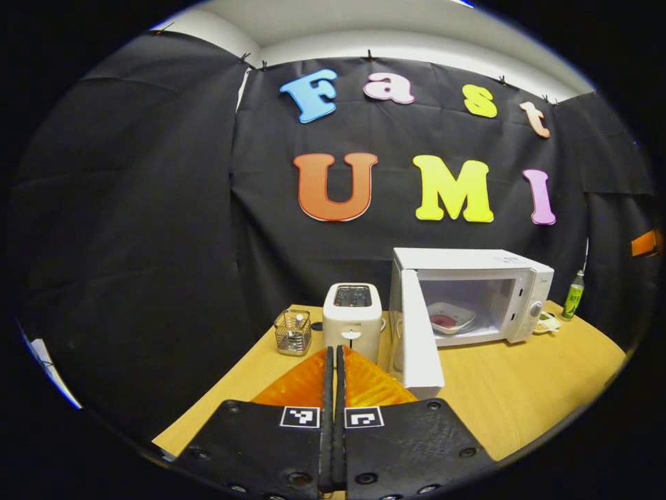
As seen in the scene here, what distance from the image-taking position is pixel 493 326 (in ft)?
1.550

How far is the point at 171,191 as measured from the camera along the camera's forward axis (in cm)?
56.9

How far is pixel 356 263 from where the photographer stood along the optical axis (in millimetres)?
832

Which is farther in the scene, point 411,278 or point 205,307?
point 205,307

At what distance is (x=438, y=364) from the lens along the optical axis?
14.6 cm

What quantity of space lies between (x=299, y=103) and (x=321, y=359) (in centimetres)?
105.8

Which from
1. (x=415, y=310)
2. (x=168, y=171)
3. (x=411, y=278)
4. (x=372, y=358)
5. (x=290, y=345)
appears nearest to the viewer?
(x=415, y=310)

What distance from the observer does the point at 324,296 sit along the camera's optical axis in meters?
0.850

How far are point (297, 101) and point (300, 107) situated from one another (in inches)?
1.57

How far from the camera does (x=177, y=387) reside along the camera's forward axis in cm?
53.3

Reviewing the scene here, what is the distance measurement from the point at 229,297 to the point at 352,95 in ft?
3.655

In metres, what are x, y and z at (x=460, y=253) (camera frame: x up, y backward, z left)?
(-0.011, -0.585, -0.382)

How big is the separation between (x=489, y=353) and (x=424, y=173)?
758 mm

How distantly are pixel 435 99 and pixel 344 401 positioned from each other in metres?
1.173

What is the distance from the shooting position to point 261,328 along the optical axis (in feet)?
2.991

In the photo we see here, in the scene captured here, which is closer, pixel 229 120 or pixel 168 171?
pixel 168 171

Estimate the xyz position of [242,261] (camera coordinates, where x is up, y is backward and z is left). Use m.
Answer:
(-0.052, -0.856, 0.372)

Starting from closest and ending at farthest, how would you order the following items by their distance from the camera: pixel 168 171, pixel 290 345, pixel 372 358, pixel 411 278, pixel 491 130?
pixel 411 278
pixel 372 358
pixel 290 345
pixel 168 171
pixel 491 130

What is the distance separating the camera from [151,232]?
526 millimetres

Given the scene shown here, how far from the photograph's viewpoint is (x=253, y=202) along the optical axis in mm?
818

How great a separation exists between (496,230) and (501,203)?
0.143 meters

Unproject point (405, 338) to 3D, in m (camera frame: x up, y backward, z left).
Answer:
(-0.100, -0.197, -0.072)

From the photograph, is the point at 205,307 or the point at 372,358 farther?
the point at 205,307
